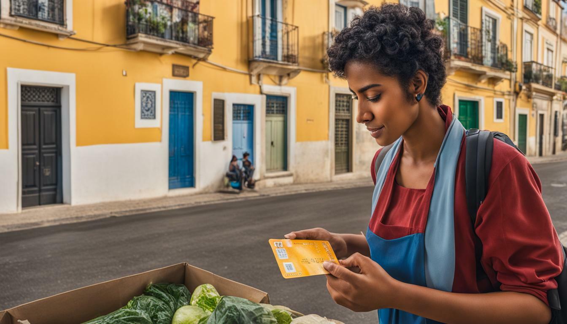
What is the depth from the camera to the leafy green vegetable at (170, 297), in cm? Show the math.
Edge pixels: (152, 283), (188, 304)
Physical size across the line of sight ≈ 19.8 cm
Apparent size = √((188 − 152)² + (304 − 283)²) = 42 px
Focal length ≈ 490 px
Depth = focal length × physical size / apparent size = 490 × 19.8 / 42 = 231.0 cm
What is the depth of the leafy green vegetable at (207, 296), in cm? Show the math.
Edge pixels: (193, 291), (218, 303)
Physical size across the line of sight ≈ 12.7 cm
Apparent size = √((218 − 193)² + (303 − 291)²) = 28 px
Depth = focal length × physical size / apparent size = 490 × 12.7 / 28 = 222.2 cm
